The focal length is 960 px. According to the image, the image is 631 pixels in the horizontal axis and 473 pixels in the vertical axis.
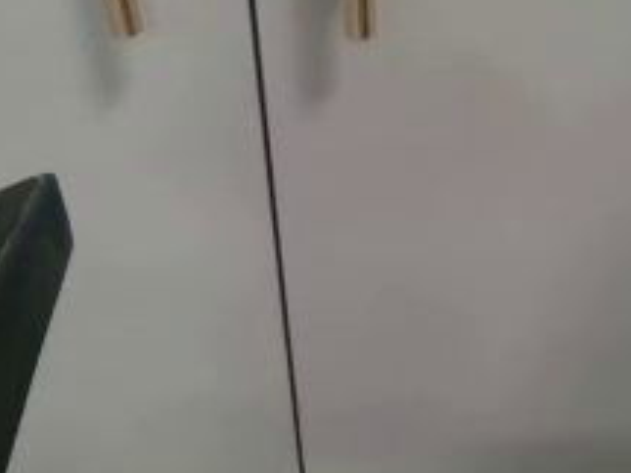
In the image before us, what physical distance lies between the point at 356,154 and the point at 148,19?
0.099 meters

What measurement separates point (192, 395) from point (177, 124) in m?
0.188

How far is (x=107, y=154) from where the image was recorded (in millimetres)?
400

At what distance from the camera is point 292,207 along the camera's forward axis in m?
0.415

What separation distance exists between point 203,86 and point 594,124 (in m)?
0.155

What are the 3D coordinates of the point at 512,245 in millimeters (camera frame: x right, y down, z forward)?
(89, 4, 425)

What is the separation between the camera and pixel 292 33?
0.352 m

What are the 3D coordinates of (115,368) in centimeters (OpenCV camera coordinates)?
(-10.5, 7.0, 50.6)

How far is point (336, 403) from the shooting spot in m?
0.519

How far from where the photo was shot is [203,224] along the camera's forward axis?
16.79 inches

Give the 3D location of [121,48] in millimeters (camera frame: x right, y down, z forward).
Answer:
(-73, -71, 362)

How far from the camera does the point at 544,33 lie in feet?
1.134

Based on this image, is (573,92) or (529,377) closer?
(573,92)

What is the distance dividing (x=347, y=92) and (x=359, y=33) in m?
0.035

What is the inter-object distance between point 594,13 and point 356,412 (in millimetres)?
269

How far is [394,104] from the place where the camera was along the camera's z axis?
14.64 inches

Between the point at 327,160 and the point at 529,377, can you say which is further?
the point at 529,377

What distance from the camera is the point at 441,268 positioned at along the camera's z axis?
1.437 feet

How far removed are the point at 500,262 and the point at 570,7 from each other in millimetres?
134

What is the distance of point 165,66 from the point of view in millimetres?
367
